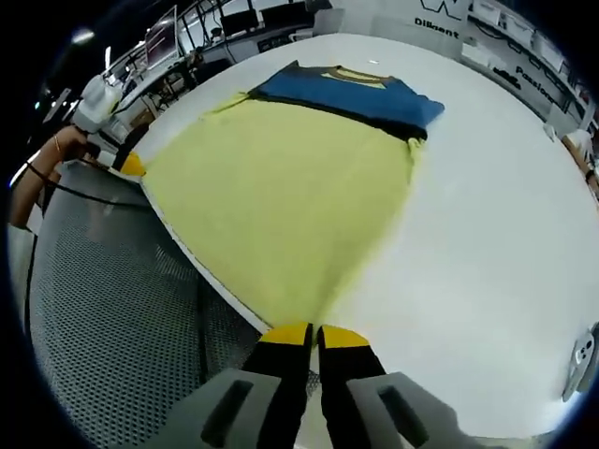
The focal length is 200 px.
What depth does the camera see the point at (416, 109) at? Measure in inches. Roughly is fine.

Around 8 inches.

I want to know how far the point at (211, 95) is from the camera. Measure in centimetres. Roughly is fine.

35 centimetres.

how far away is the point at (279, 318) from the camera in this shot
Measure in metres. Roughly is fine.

Roughly 0.14 metres from the viewpoint.

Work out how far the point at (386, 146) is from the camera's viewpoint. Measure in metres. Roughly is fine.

Roughly 0.20 metres.

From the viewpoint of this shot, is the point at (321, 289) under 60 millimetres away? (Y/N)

N

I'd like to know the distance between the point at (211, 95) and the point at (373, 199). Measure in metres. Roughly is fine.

approx 0.47 metres

